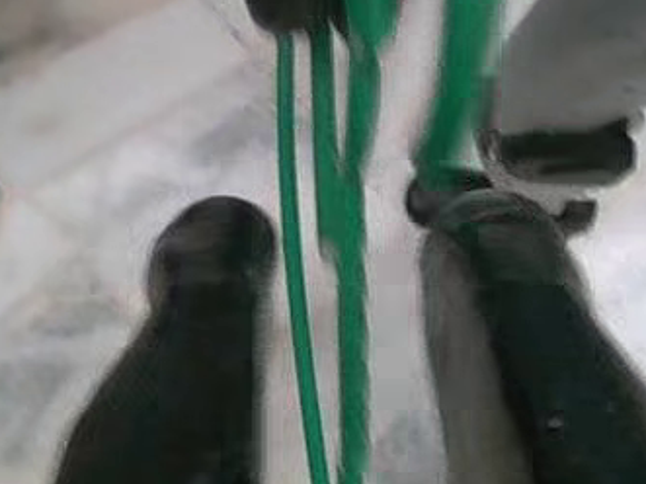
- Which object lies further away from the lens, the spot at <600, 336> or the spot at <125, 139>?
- The spot at <125, 139>
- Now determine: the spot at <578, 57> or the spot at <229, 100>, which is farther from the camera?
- The spot at <229, 100>
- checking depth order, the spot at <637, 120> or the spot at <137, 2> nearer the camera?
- The spot at <637, 120>
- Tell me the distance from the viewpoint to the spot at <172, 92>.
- Roughly 0.827 m
